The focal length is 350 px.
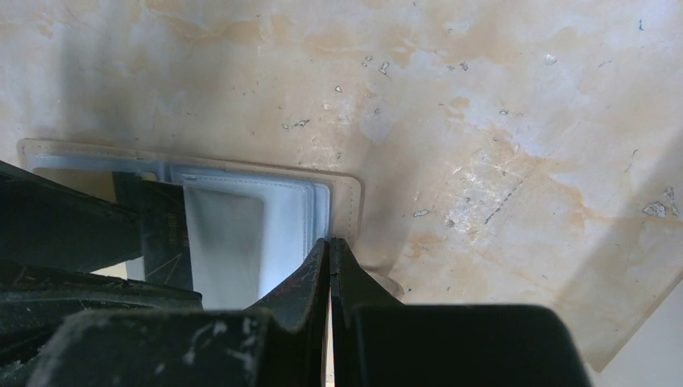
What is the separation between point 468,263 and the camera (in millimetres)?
147

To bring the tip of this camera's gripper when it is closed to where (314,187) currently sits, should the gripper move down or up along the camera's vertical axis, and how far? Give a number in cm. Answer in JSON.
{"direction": "up", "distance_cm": 2.4}

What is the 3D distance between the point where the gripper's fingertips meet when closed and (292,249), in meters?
0.018

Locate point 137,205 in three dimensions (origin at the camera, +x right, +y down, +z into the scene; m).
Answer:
(-0.092, 0.005, 0.155)

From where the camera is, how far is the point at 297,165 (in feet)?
0.480

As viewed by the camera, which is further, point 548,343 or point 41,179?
point 41,179

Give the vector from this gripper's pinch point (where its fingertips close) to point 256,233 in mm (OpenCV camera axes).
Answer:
(-33, -4, 4)

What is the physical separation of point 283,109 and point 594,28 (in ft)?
0.368

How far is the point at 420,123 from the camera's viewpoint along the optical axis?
13.3 centimetres

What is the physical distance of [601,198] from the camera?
13.1cm

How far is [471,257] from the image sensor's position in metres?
0.146

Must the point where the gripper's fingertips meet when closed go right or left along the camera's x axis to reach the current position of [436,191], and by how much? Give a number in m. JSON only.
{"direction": "right", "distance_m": 0.042}

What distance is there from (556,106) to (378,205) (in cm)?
7.5

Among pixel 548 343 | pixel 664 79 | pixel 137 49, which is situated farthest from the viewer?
pixel 137 49

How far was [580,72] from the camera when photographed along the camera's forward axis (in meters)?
0.119

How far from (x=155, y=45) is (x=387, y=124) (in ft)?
0.328

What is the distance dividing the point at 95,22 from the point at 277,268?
5.02 inches

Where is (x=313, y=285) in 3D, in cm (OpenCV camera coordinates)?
(-0.7, 2.3, 9.2)

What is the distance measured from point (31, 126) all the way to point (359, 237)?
162mm

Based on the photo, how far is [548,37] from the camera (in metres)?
0.118

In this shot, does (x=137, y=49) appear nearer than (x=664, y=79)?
No

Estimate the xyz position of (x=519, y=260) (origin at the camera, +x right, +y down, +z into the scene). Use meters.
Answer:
(0.074, 0.027, 0.143)

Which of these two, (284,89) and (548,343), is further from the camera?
(284,89)

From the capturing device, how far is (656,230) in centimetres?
13.1

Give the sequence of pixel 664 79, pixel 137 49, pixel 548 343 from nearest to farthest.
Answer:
1. pixel 548 343
2. pixel 664 79
3. pixel 137 49

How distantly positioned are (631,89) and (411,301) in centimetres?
11.5

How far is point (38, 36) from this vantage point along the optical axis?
0.484 ft
